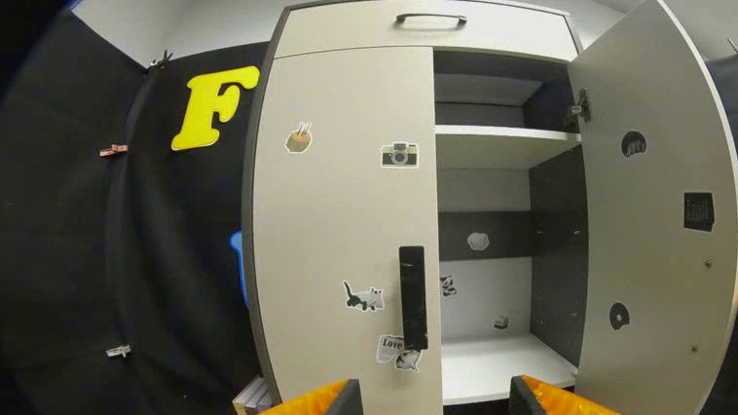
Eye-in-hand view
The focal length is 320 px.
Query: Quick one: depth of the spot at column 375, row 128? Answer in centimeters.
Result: It's roughly 41.8 centimeters from the lens.
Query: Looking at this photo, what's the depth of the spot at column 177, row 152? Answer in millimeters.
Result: 872 millimeters from the camera.
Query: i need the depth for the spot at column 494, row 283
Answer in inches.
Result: 27.3 inches or so.
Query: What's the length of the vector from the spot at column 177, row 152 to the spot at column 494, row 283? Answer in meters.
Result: About 1.046 meters.
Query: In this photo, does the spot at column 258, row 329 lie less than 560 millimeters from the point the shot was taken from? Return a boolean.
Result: true
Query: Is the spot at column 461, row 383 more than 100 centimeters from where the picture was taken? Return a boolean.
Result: false
